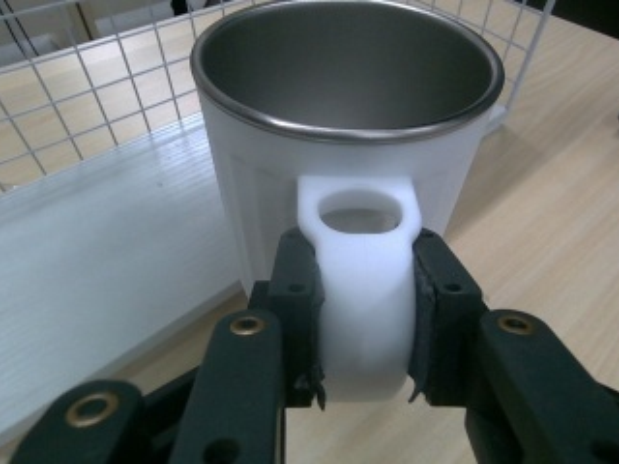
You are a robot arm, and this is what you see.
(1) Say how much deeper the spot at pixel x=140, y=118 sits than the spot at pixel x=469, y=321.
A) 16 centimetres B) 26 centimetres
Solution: B
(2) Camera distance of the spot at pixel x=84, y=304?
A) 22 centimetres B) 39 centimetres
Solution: A
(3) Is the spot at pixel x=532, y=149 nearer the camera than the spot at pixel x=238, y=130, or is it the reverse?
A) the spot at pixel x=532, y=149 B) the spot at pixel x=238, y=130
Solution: B
